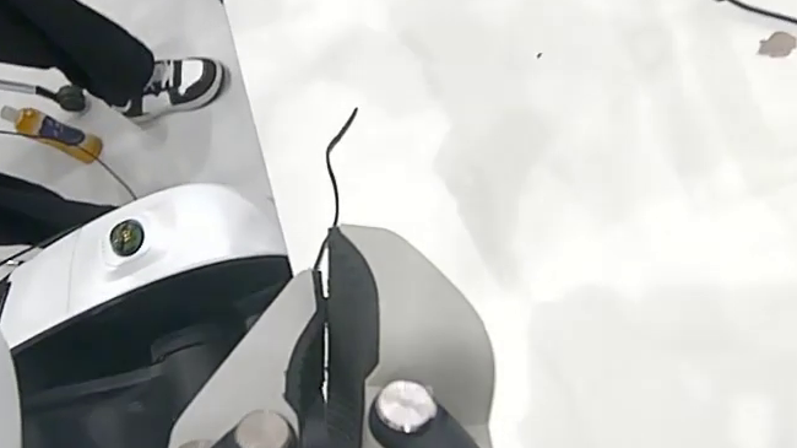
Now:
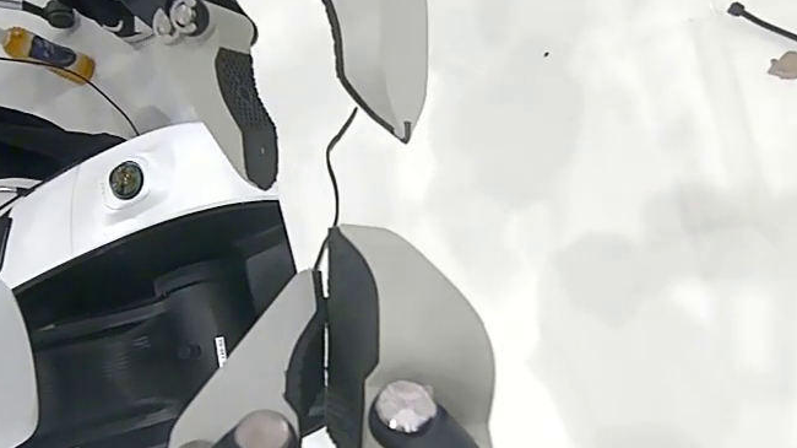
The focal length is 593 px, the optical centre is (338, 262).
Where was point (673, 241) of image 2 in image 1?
[680, 221]
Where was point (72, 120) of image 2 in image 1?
[78, 192]
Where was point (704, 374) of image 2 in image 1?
[727, 358]
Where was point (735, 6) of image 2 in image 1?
out of view
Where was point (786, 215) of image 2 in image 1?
[793, 186]
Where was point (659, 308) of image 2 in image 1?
[672, 291]
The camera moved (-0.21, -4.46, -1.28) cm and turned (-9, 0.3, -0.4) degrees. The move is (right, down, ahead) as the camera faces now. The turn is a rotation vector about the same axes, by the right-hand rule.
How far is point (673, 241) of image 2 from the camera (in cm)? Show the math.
Same point in image 1: (680, 221)
Lens distortion: too large to triangulate
Estimated depth ~ 25.0 cm
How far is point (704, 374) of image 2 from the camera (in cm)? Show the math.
Same point in image 1: (727, 358)
Lens distortion: too large to triangulate
Estimated depth ~ 24.4 cm
